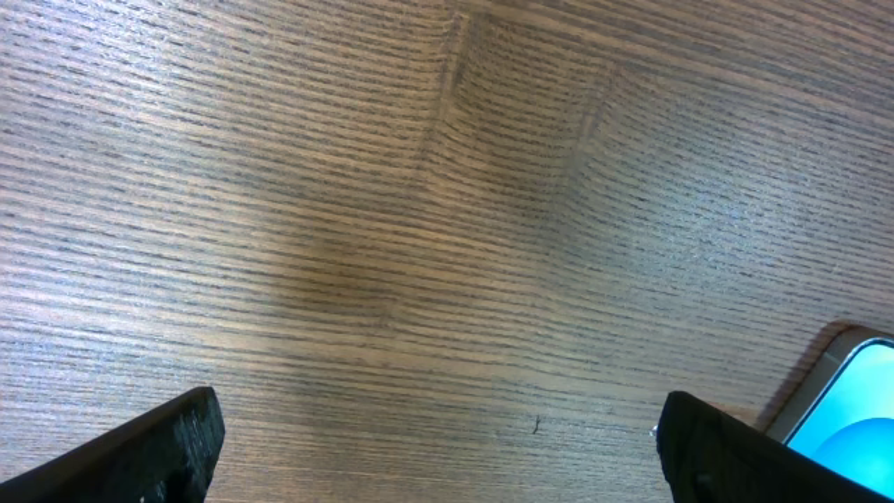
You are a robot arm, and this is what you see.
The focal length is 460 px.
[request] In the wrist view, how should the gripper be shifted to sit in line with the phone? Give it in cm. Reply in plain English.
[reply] You'd go 13.4 cm to the right and 4.9 cm down.
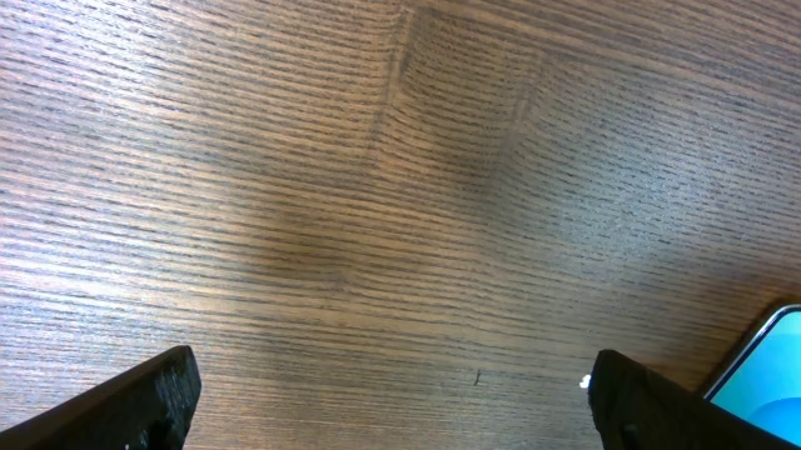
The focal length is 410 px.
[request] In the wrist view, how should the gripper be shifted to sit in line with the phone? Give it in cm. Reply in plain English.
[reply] You'd go 14.1 cm to the right and 5.7 cm down.
